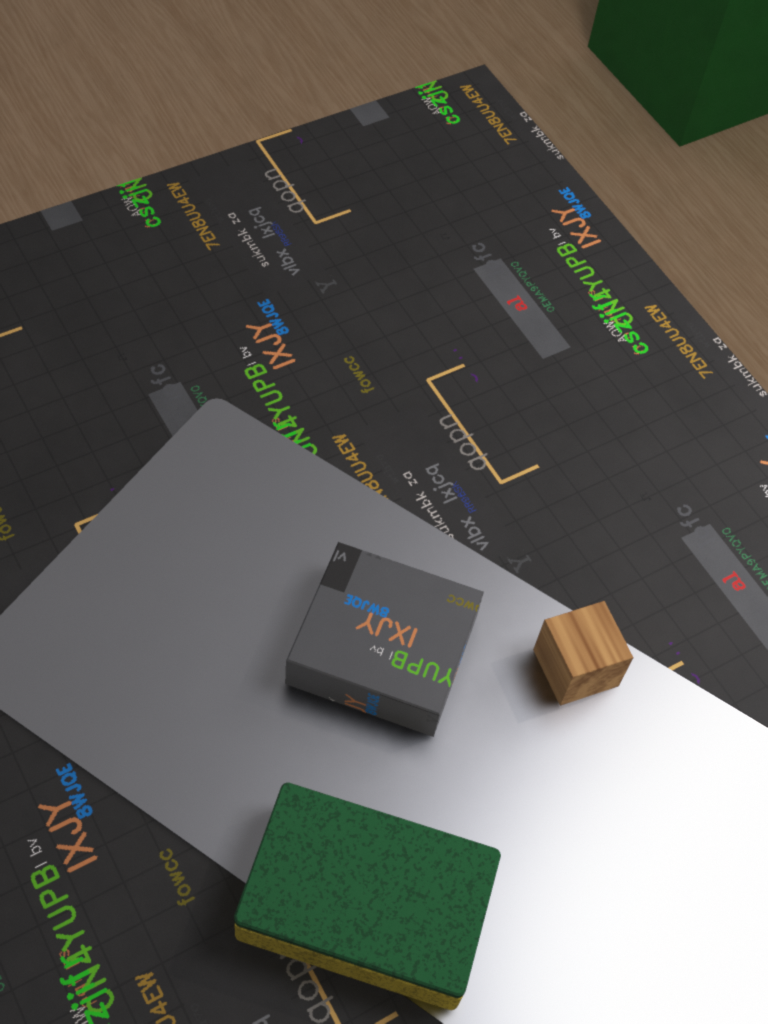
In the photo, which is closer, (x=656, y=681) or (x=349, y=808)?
(x=349, y=808)

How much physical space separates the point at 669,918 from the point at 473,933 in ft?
0.340

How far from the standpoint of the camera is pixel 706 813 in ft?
2.230

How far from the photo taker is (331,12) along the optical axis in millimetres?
2279

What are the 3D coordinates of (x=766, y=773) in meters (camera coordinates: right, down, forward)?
(0.193, 0.132, 0.694)

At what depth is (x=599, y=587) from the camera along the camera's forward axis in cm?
74.6

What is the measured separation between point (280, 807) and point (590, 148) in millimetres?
1714

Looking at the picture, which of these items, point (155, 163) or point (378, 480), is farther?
point (155, 163)

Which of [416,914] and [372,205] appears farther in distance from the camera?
[372,205]

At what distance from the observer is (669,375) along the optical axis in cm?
82.9

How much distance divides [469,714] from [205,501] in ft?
0.613

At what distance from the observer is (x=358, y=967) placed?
0.605 meters

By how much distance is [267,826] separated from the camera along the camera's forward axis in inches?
24.76

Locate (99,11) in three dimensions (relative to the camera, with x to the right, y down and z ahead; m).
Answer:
(-0.462, -0.813, 2.235)

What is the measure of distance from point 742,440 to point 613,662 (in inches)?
7.73

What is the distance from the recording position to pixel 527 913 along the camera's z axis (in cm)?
64.6

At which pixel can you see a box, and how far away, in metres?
(383, 638), 0.686 metres

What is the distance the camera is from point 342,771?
0.677 metres

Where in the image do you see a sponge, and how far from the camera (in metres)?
[368,896], 0.615 metres
